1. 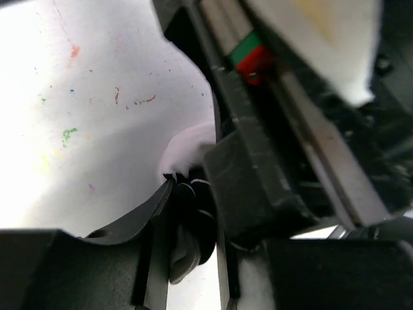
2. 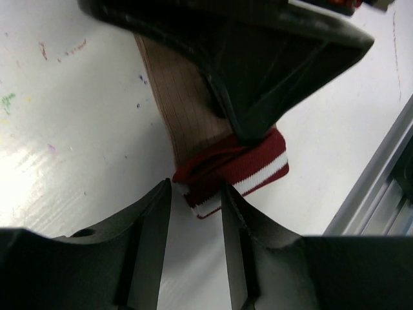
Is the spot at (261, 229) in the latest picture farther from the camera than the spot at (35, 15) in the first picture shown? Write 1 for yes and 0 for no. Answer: 0
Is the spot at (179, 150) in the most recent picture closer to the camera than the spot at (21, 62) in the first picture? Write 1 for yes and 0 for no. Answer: 0
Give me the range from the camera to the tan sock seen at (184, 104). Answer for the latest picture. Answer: 155 millimetres.
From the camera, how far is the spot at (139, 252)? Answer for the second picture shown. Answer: 82 millimetres.
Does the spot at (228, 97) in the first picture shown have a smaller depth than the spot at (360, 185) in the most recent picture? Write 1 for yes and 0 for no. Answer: 1
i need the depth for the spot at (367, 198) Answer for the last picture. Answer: 225 millimetres.
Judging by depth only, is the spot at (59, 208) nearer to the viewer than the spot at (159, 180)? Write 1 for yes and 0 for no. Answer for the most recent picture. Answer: 1
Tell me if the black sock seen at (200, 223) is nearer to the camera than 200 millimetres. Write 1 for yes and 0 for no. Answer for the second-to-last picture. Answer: 1
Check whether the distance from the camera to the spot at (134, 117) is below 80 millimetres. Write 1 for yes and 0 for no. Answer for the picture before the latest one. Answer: 0
